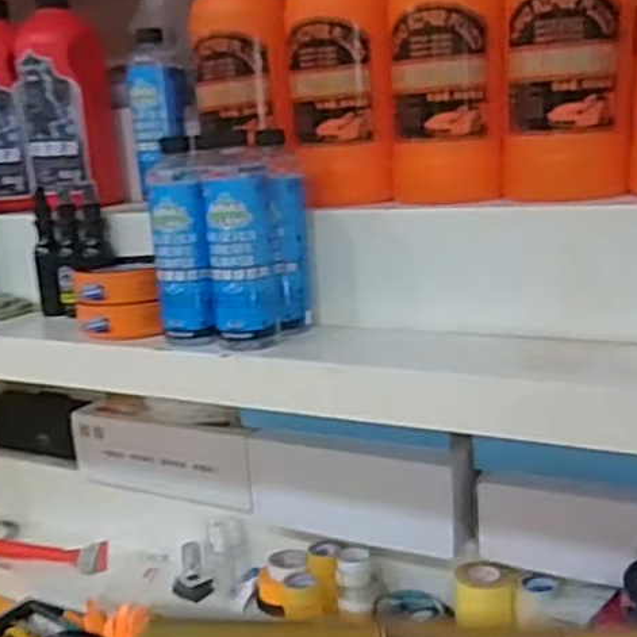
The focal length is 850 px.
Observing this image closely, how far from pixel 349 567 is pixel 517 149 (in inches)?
21.55

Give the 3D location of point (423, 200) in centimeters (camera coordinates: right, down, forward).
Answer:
(10.6, -11.7, 89.5)

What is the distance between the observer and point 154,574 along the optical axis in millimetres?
1250

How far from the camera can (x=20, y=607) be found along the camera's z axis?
1.225 meters

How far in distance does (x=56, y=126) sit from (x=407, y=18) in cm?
48.0

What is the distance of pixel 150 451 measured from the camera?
1.251m

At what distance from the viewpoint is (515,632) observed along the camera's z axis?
34.9cm

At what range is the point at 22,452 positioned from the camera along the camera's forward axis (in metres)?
1.482

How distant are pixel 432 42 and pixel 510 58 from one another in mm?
74

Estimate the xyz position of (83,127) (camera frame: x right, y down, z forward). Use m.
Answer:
(-0.297, -0.235, 1.084)

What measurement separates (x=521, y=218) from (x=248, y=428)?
0.502 metres

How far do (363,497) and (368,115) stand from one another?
0.474 meters

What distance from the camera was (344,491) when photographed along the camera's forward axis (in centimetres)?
109.5

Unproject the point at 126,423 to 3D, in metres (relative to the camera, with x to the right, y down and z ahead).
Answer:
(-0.292, 0.162, 1.271)

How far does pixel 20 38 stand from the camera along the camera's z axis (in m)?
1.104

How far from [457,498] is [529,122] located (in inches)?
17.21

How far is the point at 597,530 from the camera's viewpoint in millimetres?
951

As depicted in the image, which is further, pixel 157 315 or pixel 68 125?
pixel 68 125

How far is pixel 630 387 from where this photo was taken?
68.3 centimetres

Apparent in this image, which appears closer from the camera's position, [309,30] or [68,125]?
[309,30]
